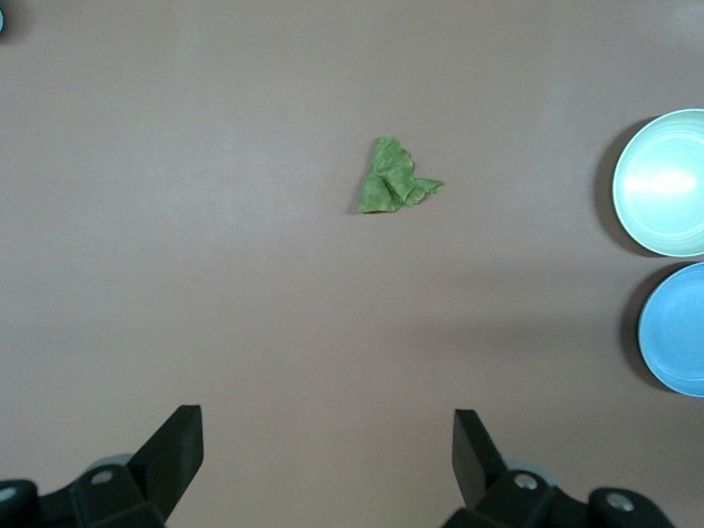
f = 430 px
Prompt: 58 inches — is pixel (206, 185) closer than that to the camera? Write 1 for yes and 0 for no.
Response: 1

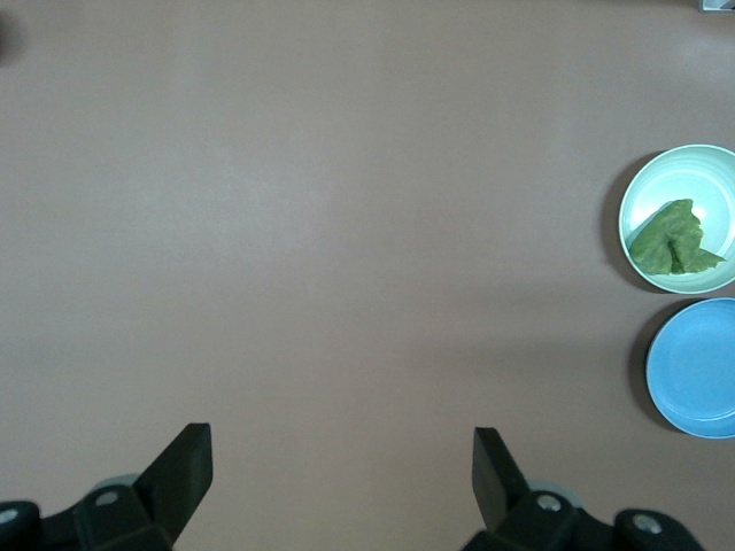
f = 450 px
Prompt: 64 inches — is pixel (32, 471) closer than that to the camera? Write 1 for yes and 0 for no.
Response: 1

